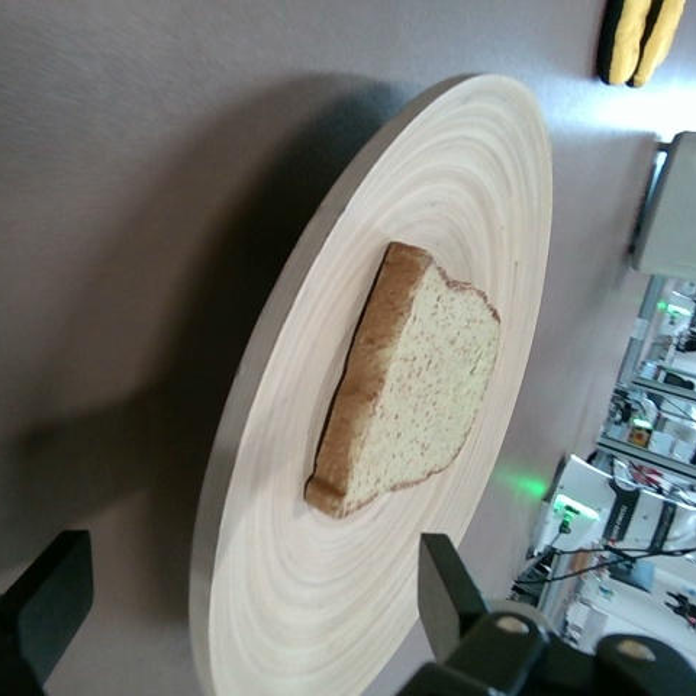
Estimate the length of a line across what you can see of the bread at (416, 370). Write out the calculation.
True size: about 11.0 cm
Edge pixels: (372, 501), (448, 277)
Size in pixels = sqrt((448 - 372)^2 + (501 - 277)^2) = 237 px
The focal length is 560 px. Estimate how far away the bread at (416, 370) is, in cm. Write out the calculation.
Distance from the camera = focal length * true size / size in pixels = 560 * 11.0 / 237 = 26.0 cm
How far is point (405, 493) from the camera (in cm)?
33.5
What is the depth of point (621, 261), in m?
0.981
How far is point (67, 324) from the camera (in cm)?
14.7
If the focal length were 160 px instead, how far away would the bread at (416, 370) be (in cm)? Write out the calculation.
Distance from the camera = focal length * true size / size in pixels = 160 * 11.0 / 237 = 7.4 cm
